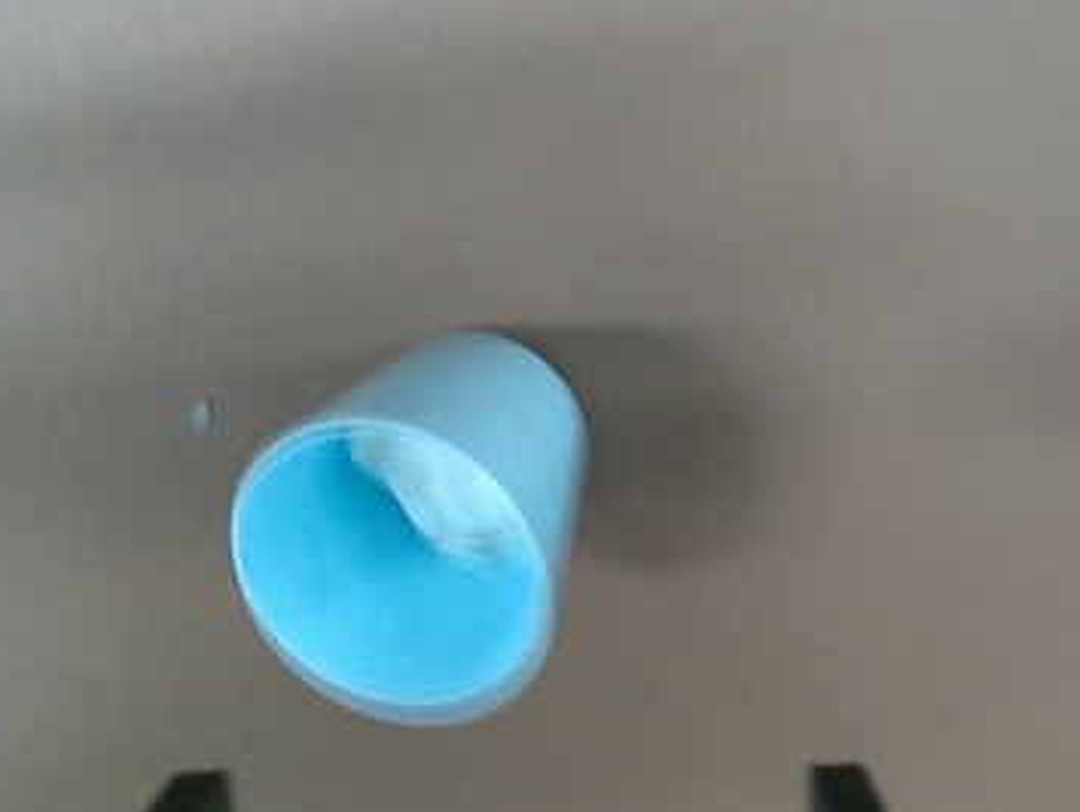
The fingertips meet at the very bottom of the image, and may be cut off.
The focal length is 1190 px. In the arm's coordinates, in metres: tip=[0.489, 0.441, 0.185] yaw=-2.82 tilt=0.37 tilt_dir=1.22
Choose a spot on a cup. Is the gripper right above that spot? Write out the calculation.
Cup: at (401, 529)
Spot straight below the gripper: (704, 342)
Gap right in the picture ≈ -0.073 m
Gap up in the picture ≈ -0.040 m
Picture right, in the arm's axes = (cos(yaw), sin(yaw)) = (cos(-2.82), sin(-2.82)) = (-0.949, -0.316)
Picture up, in the arm's axes = (-sin(yaw), cos(yaw)) = (0.316, -0.949)
Move = gap right × picture right + gap up × picture up = -0.073 × (-0.949, -0.316) + (-0.040) × (0.316, -0.949) = (0.057, 0.061) m
Target = tip + move = (0.489, 0.441) + (0.057, 0.061) = (0.546, 0.502) m
Length of the move = √(0.057² + 0.061²) = 0.083 m
Lined up (within 0.02 m)? 0.083 ≥ 0.02, so no
